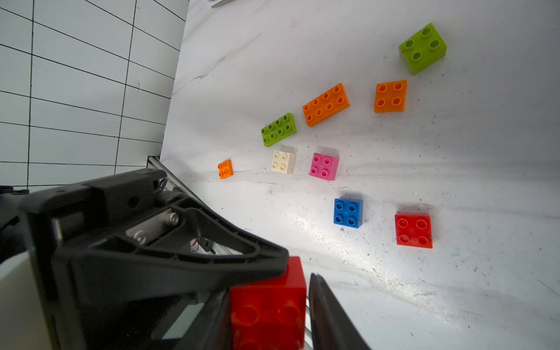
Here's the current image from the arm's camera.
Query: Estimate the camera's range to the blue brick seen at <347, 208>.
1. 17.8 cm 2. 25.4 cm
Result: 2
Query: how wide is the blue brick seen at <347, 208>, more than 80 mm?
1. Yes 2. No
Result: 2
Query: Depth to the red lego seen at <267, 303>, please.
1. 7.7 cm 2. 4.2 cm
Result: 1
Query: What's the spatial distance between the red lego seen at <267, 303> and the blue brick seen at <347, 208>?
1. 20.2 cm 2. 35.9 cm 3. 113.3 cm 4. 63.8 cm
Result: 1
